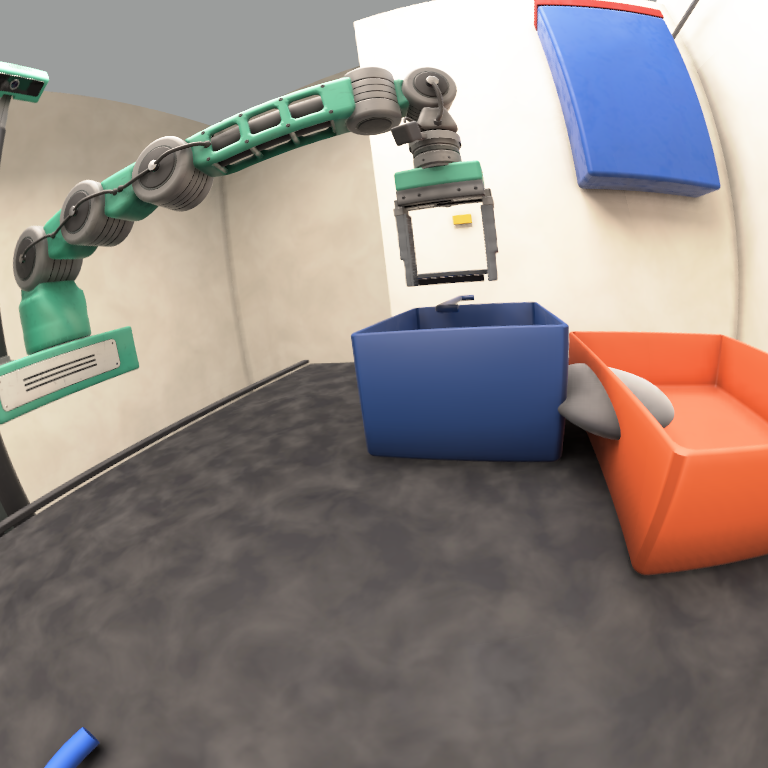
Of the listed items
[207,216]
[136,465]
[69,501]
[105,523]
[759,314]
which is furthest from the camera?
[207,216]

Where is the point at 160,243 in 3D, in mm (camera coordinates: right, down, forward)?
(-1531, -963, 1832)

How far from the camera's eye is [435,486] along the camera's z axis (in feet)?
0.937

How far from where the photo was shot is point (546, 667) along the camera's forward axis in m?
0.110

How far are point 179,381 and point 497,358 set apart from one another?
2362mm

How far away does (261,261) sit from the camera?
2.369 meters

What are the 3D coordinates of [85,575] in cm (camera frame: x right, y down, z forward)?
(-24.9, 16.0, 17.1)

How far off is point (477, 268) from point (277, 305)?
181.8 cm

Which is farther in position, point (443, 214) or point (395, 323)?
point (443, 214)

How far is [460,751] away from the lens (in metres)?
0.078

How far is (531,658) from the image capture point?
0.387 feet

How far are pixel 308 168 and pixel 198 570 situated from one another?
8.149 ft

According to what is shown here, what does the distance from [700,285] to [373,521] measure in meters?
1.235

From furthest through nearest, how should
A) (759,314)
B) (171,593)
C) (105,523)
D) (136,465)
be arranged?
(759,314)
(136,465)
(105,523)
(171,593)

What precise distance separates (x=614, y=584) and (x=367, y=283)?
2.156m

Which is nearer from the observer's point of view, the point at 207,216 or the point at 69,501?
the point at 69,501

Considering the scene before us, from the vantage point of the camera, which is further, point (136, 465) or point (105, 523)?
point (136, 465)

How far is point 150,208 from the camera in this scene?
382 mm

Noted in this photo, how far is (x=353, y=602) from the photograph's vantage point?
174 mm

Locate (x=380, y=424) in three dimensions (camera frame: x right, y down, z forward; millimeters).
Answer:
(-3, 40, 333)

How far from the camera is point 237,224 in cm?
234.4

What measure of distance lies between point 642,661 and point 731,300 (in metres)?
1.288

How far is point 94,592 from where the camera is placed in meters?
0.157
